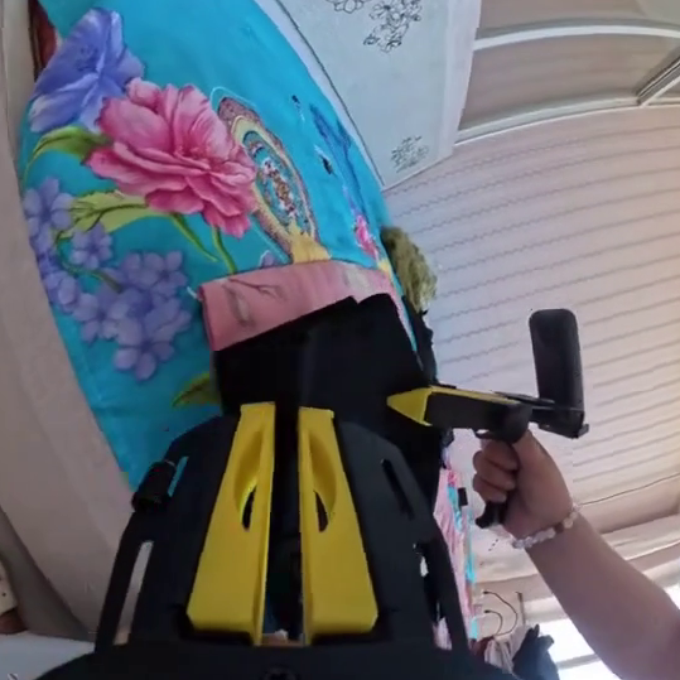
farthest of the spot at (92,327) and the spot at (474,543): spot at (474,543)
line length the spot at (522,313) to the spot at (601,469) (meters): 1.45
nearer the camera, the spot at (601,469) or the spot at (410,96): spot at (410,96)
nearer the camera, the spot at (486,152) or the spot at (375,244): spot at (375,244)
distance the spot at (410,96) to the spot at (92,327) (meters): 1.48
the spot at (375,244) / the spot at (486,152) distance (meters): 1.50
the spot at (522,313) distance to camera (meters): 2.25
